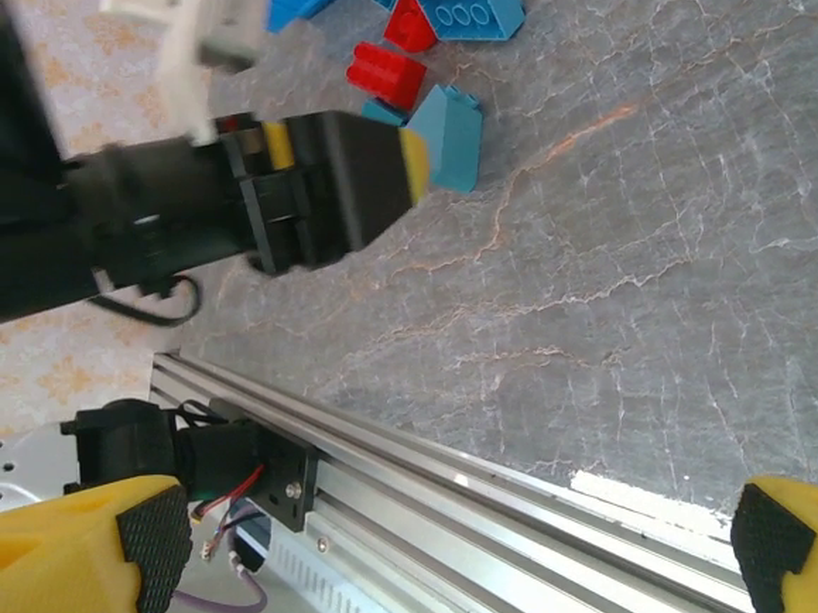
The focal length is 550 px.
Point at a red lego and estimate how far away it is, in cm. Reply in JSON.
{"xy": [382, 72], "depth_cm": 38.6}
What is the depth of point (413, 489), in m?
0.362
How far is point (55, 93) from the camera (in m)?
0.635
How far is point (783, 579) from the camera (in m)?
0.080
